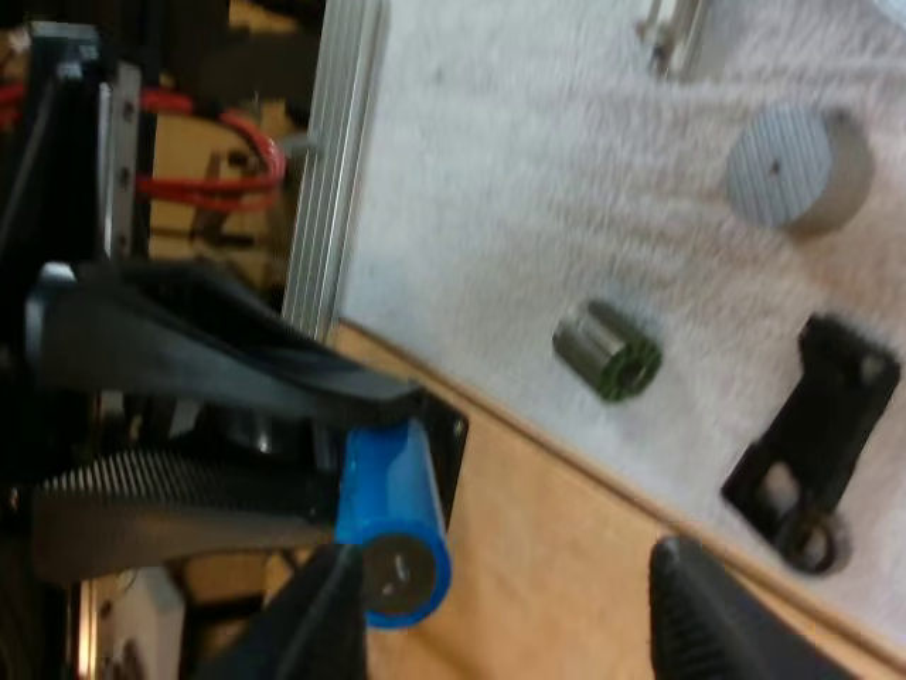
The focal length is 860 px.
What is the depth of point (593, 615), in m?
0.47
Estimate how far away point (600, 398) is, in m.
0.42
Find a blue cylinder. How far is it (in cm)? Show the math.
Pixel: (388, 516)
Opposite edges: (335, 536), (442, 517)
Size in pixels = √((442 - 335)² + (536 - 517)²) = 109 px
Physical size ≈ 1.7 cm
Depth = focal length × physical size / size in pixels = 860 × 1.7 / 109 = 13.4 cm
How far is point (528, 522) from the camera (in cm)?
51.4
